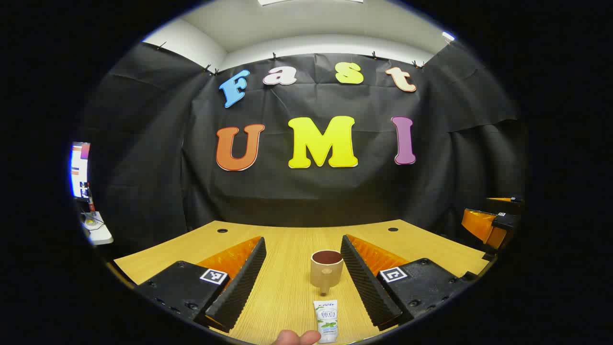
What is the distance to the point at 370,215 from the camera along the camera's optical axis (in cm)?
71.2

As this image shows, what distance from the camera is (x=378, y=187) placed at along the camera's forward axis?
714 millimetres

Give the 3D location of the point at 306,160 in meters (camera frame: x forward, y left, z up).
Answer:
(0.733, -0.005, 0.082)

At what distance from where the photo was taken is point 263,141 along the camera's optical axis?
74.8 centimetres

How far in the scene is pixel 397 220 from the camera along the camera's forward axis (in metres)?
0.700

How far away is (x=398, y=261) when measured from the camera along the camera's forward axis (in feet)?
0.259

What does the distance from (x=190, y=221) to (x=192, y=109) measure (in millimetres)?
764

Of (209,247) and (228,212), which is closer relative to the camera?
(209,247)

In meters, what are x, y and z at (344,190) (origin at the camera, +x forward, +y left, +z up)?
(0.716, -0.189, -0.085)

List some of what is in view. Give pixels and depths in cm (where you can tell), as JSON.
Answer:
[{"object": "white toothpaste tube", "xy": [326, 319]}, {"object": "desk", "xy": [287, 287], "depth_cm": 27.2}, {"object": "tan cup", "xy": [326, 271], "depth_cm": 24.5}]

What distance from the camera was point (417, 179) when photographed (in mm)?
679

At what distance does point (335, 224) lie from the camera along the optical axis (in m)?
0.707

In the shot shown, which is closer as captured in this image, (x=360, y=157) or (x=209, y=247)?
(x=209, y=247)

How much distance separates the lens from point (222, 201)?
71.6cm

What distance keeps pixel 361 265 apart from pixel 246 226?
2.251 ft

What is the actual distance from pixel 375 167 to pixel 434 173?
379mm

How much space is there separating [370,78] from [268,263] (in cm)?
122.8
